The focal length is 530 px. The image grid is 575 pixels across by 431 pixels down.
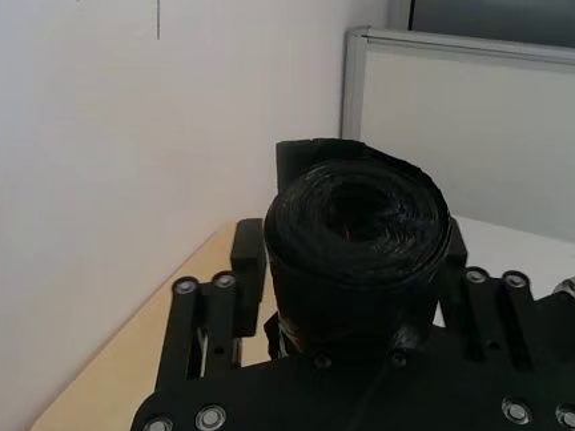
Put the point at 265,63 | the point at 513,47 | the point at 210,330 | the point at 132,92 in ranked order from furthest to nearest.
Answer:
the point at 513,47 → the point at 265,63 → the point at 132,92 → the point at 210,330

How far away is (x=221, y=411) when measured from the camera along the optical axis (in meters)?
0.116

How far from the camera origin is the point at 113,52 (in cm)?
38.7

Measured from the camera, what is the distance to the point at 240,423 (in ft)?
0.375

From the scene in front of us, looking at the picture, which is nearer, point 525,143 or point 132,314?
point 132,314

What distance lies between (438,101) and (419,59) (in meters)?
0.078

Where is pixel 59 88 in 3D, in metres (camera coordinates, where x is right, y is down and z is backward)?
(-0.150, -0.084, -0.353)

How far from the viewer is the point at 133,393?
504 millimetres

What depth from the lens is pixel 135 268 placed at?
0.491 m

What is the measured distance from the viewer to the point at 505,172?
87.0cm

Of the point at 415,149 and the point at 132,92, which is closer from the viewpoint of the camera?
the point at 132,92

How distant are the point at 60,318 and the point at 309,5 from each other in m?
0.486

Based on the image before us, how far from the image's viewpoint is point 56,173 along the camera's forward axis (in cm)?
37.4

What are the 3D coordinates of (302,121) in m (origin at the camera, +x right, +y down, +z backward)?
(0.024, -0.141, -0.782)

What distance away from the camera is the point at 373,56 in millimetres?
869

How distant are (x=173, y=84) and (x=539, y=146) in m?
0.630

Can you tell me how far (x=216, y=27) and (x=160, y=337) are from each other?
0.307 metres

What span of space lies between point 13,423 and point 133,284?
142mm

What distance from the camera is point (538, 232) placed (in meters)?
0.894

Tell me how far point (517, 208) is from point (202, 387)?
878 millimetres

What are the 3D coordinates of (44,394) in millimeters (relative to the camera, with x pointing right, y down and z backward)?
(-186, 138, -424)

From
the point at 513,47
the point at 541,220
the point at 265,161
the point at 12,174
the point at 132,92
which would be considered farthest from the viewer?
the point at 541,220
